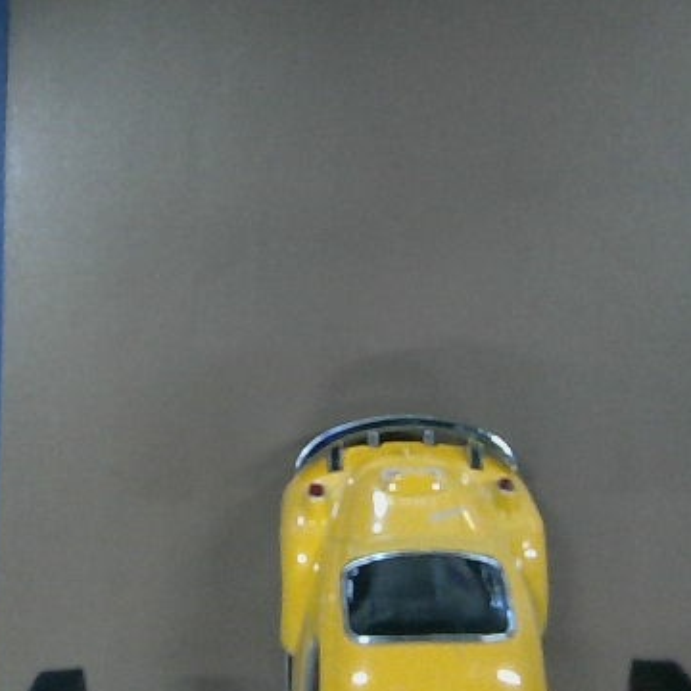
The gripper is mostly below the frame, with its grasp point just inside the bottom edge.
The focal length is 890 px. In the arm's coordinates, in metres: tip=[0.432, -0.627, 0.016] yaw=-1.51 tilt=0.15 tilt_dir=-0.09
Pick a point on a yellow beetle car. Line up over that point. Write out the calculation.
Yellow beetle car: at (411, 524)
Going straight down, the gripper lands at: (351, 688)
Gap right in the picture ~ 0.010 m
Gap up in the picture ~ 0.029 m
Picture right, in the arm's axes = (cos(yaw), sin(yaw)) = (cos(-1.51), sin(-1.51)) = (0.061, -0.998)
Picture up, in the arm's axes = (-sin(yaw), cos(yaw)) = (0.998, 0.061)
Move = gap right * picture right + gap up * picture up = 0.010 * (0.061, -0.998) + 0.029 * (0.998, 0.061) = (0.030, -0.008) m
Goal = tip + move = (0.432, -0.627) + (0.030, -0.008) = (0.462, -0.635) m
Distance to move = sqrt(0.030**2 + (-0.008)**2) = 0.031 m
Already lined up (within 0.02 m)? 0.031 >= 0.02, so no
